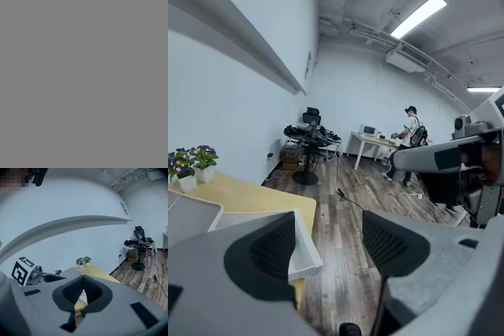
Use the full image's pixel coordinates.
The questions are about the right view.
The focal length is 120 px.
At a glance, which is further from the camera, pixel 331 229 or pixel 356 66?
pixel 356 66

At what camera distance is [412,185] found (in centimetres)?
252.3

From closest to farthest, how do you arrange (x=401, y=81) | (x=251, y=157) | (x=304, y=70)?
(x=251, y=157) < (x=304, y=70) < (x=401, y=81)

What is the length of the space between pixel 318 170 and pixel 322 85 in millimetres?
2092

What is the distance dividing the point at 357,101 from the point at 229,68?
290.8 cm

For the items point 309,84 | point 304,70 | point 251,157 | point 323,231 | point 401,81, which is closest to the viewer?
point 251,157

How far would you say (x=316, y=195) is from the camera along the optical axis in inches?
61.14

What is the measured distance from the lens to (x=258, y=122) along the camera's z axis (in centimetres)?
94.4

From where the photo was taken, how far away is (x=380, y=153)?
3533 mm

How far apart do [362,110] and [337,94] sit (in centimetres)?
78.3

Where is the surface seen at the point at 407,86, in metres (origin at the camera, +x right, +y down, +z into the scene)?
(2.138, -2.312, 2.716)

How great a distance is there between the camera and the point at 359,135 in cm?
264.7

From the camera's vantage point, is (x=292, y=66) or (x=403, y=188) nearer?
(x=292, y=66)

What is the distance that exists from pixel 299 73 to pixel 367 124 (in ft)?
7.21

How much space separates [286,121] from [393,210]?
221.7 cm

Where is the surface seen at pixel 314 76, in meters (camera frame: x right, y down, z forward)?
(-0.509, -2.250, 2.371)

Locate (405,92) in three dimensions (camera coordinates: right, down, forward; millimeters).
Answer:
(2079, -2150, 2781)

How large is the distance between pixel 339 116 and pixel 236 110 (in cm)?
260.7

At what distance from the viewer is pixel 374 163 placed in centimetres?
341.0

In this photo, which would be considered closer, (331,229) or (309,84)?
(331,229)

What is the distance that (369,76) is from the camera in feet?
8.30

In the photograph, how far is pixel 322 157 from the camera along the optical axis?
2.82m

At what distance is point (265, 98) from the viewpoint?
0.94 meters
